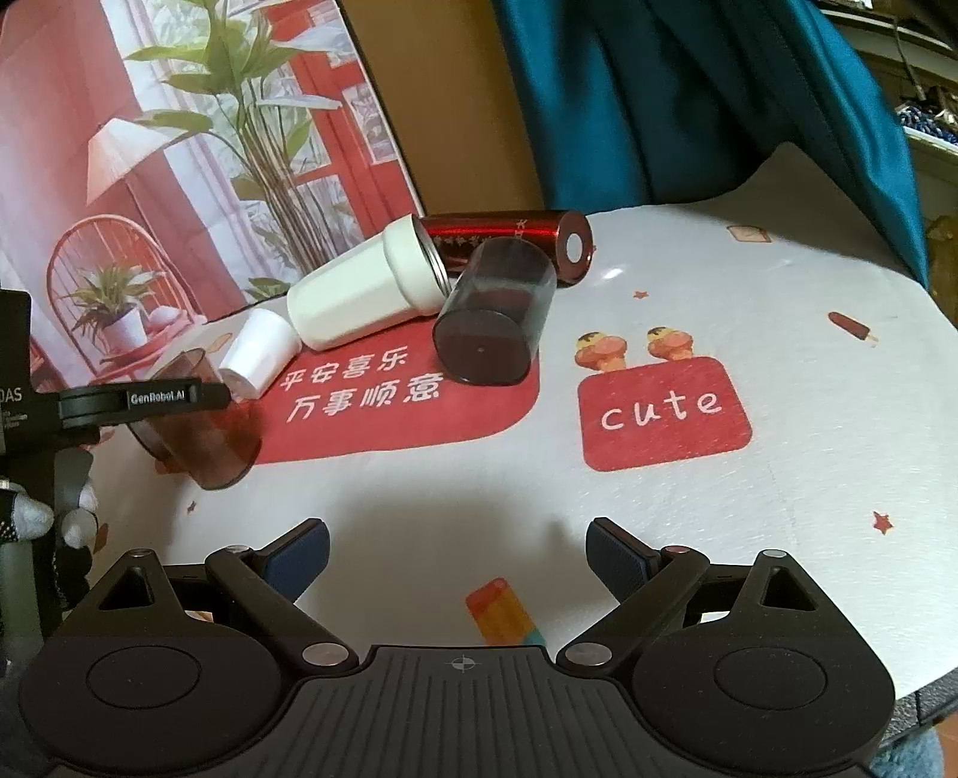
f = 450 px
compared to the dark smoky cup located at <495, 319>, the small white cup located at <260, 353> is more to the left in this shot.
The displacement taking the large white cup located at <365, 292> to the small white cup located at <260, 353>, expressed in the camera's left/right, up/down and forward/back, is 10.0 cm left, 4.5 cm down and 1.9 cm forward.
